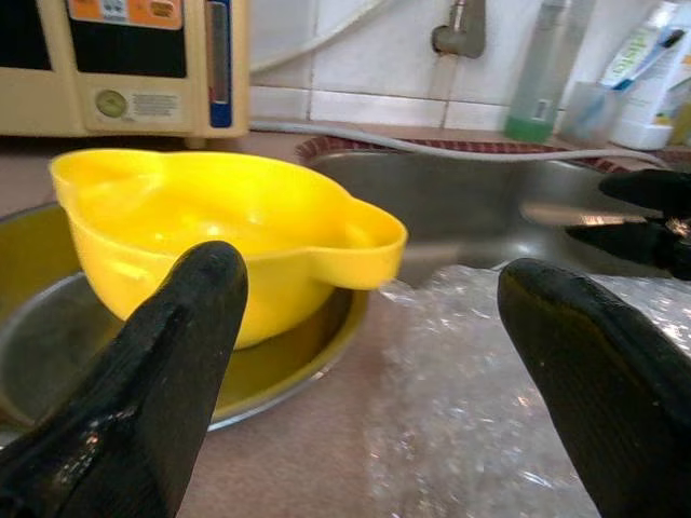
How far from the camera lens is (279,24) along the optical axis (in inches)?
18.82

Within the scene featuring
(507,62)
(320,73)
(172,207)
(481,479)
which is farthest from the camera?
(507,62)

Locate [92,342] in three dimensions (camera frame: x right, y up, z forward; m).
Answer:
(-0.107, -0.035, 0.180)

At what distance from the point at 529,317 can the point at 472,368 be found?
0.172 ft

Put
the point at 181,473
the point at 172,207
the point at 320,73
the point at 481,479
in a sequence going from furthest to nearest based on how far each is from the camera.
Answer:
the point at 320,73
the point at 172,207
the point at 481,479
the point at 181,473

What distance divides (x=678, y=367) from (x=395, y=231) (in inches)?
4.60

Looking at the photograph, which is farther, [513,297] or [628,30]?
[628,30]

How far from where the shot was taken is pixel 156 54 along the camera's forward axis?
30.9cm

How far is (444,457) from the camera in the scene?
0.424ft

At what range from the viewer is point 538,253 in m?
0.612

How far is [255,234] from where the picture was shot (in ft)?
0.744

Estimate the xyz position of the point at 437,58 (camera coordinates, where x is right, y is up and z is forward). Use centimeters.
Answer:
(11.7, 26.0, 55.9)

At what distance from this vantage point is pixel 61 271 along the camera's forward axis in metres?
0.203

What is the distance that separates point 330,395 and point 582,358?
4.25 inches

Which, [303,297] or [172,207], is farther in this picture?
[172,207]

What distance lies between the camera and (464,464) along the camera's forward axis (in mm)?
126

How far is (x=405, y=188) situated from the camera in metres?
0.526

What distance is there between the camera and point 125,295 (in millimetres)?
146

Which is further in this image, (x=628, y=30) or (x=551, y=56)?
(x=628, y=30)

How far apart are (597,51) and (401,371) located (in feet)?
2.280

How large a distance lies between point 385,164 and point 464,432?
1.335ft

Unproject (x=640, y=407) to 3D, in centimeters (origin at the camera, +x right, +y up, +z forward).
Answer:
(4.2, -2.1, 6.1)
